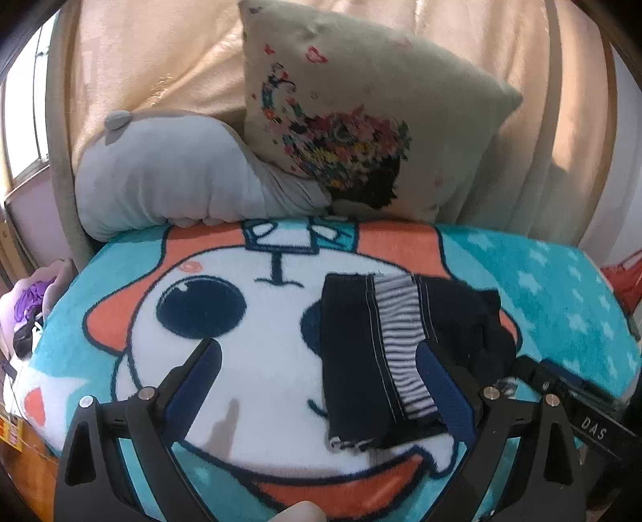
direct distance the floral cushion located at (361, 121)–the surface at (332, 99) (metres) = 0.041
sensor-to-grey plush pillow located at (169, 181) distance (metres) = 0.261
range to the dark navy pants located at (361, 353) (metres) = 0.168
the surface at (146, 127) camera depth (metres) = 0.228
